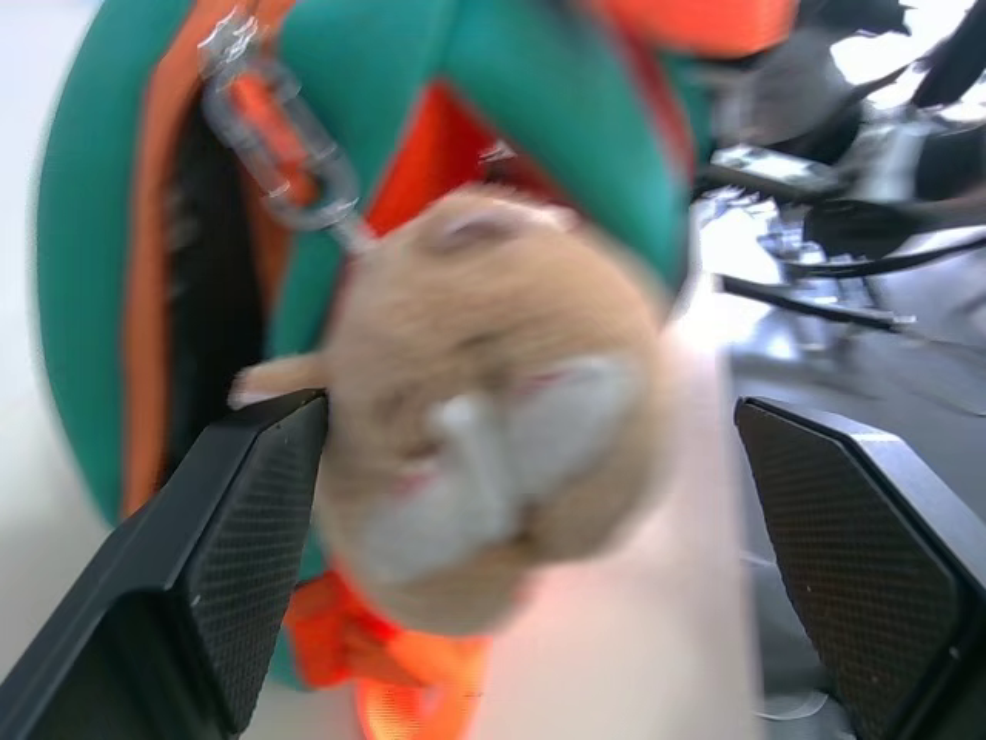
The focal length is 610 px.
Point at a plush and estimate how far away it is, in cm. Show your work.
Position in the image: (487, 366)
Opposite edges: (373, 250), (588, 555)
Apparent size = sqrt((588 - 373)^2 + (555 - 250)^2) = 373 px
Physical size ≈ 6.0 cm
Depth = focal length * physical size / apparent size = 610 * 6.0 / 373 = 9.8 cm
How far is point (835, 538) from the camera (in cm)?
7.5
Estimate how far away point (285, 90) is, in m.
0.10
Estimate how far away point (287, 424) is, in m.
0.08
